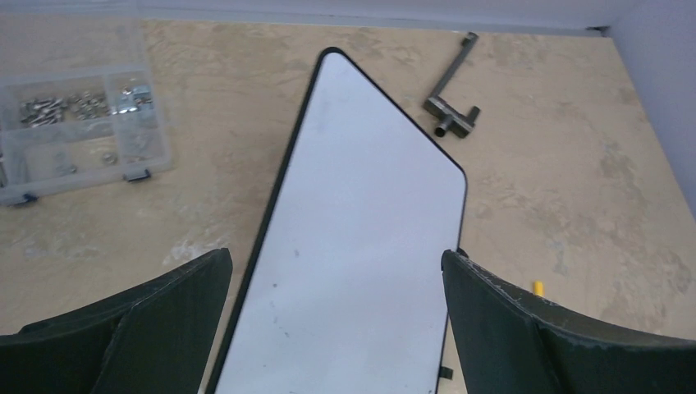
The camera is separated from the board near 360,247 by 13 inches.
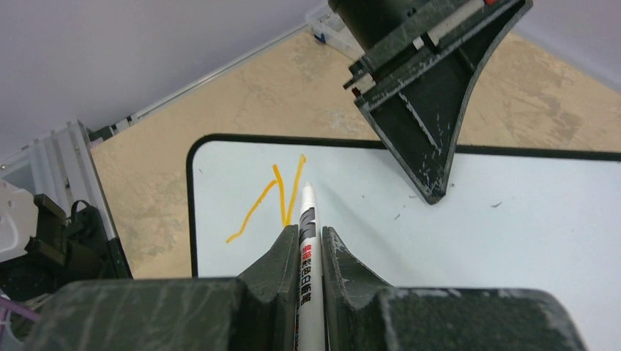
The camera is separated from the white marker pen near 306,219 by 6 inches.
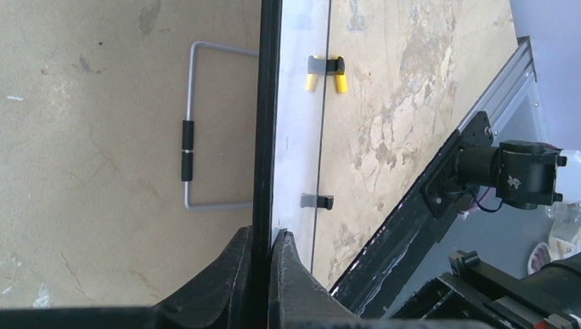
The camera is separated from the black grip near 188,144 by 13 inches.
